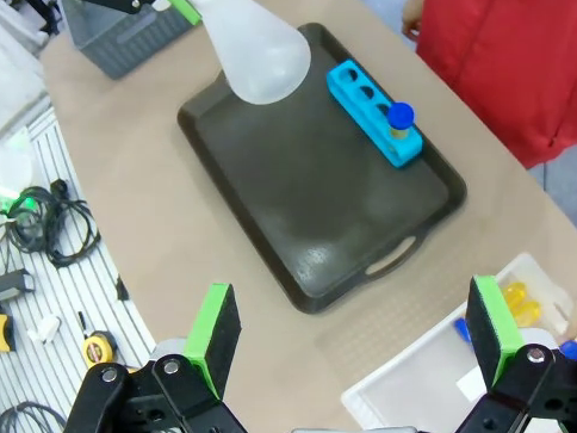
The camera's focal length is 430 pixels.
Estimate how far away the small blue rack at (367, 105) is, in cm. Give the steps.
True size ≈ 17.5 cm
Edges: (335, 67), (413, 156)
Size in the image = √((413 − 335)² + (156 − 67)²) = 118 px
Distance = focal length × true size / size in the image = 430 × 17.5 / 118 = 63.8 cm
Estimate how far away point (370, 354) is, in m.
0.541
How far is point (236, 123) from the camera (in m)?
0.671
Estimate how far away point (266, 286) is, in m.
0.584
